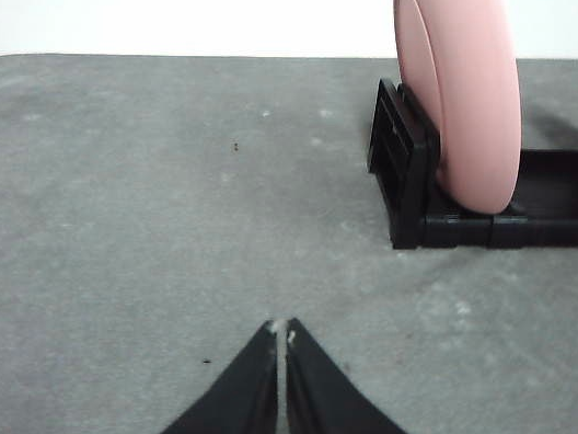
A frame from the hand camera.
(1) What's the lateral misalignment of the pink plate near (x=462, y=75) relative to the jaws, in mm?
Solution: Best guess: 92 mm to the right.
(2) you need to point at the pink plate near (x=462, y=75) - up or down in your camera picture?
Solution: Up from the camera's view.
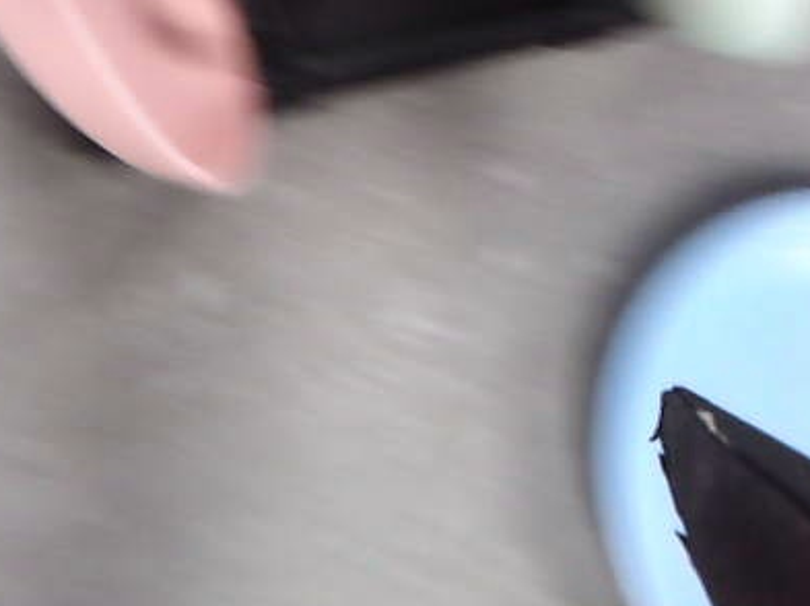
(3) What's the lateral misalignment of the blue plate near (x=796, y=384) relative to the jaws, in mm?
Solution: Best guess: 171 mm to the right.
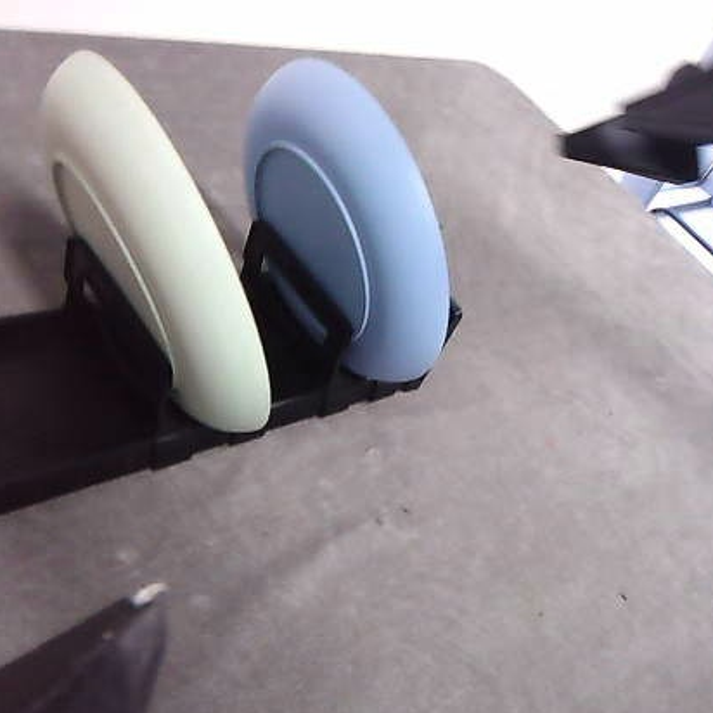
(4) What's the lateral misalignment of the rack near (x=2, y=417) relative to the jaws, in mm?
Solution: Best guess: 237 mm to the left.
